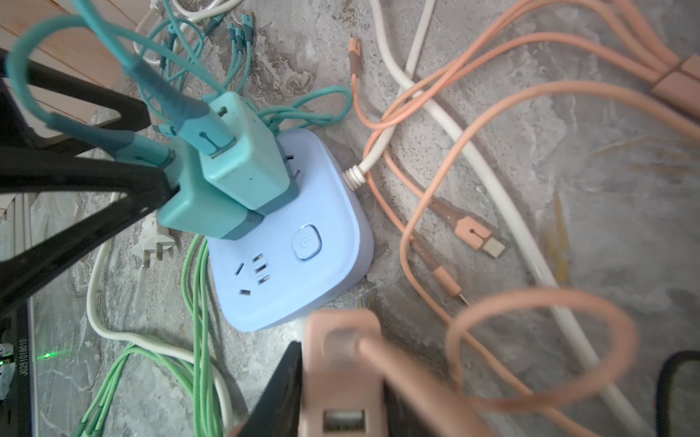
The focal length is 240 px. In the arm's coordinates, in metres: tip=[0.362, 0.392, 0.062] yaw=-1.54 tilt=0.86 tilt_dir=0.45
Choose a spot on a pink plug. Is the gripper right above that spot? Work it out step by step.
Pink plug: pixel (341, 340)
Going straight down, the gripper lands at: (330, 353)
Offset right in the image: about 0.010 m
Offset up in the image: about 0.006 m
Image right, in the arm's axes = (cos(yaw), sin(yaw)) = (cos(-1.54), sin(-1.54)) = (0.031, -1.000)
Image up, in the arm's axes = (-sin(yaw), cos(yaw)) = (1.000, 0.031)
Move = offset right * image right + offset up * image up = 0.010 * (0.031, -1.000) + 0.006 * (1.000, 0.031) = (0.006, -0.010) m
New position = tip + move = (0.362, 0.392) + (0.006, -0.010) = (0.368, 0.382) m
Distance to move = sqrt(0.006^2 + (-0.010)^2) = 0.012 m
Lined up (within 0.02 m)? 0.012 < 0.02, so yes
